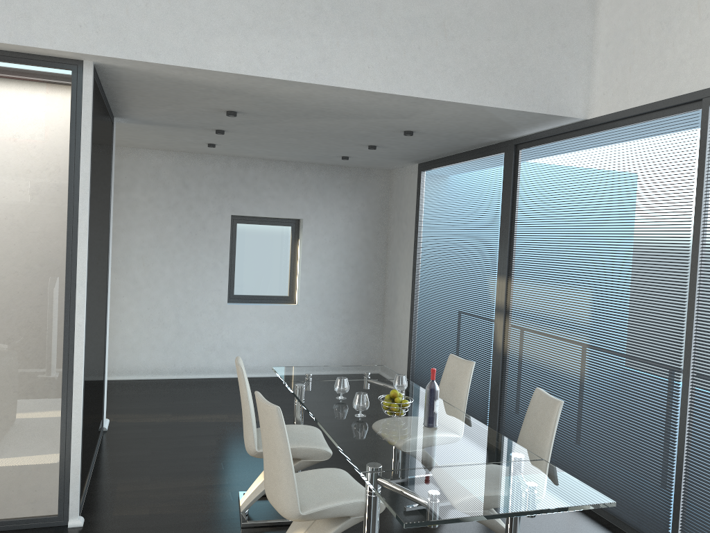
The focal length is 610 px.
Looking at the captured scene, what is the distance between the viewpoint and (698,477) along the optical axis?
11.1 ft

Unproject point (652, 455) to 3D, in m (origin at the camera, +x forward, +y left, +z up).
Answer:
(3.70, -1.79, -1.14)

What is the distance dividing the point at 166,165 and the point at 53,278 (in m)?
3.94

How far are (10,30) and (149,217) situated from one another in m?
4.05

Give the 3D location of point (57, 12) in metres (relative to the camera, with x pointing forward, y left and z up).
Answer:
(3.32, 1.60, 1.37)

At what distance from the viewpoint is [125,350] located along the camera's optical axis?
7204mm

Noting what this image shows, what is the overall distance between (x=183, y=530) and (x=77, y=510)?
64cm

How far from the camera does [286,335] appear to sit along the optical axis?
778 cm

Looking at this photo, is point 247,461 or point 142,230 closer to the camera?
point 247,461

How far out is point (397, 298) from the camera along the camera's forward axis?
303 inches

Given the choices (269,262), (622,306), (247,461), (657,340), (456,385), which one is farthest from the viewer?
(269,262)

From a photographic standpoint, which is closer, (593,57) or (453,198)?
(593,57)

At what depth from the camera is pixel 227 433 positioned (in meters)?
5.44

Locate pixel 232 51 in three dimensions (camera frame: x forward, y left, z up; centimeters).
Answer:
(361, 72, 126)

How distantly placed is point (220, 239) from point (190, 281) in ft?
2.05

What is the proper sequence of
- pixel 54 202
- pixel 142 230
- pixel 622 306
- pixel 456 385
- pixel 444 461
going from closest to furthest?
1. pixel 444 461
2. pixel 54 202
3. pixel 622 306
4. pixel 456 385
5. pixel 142 230

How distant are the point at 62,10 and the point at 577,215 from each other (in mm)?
3543

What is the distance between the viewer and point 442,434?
3.30 meters

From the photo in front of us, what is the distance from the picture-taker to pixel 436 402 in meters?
3.41

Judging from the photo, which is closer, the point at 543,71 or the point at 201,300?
the point at 543,71

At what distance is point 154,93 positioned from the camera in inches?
167

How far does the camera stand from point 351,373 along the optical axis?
4738 mm

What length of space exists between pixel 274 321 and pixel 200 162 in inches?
84.3
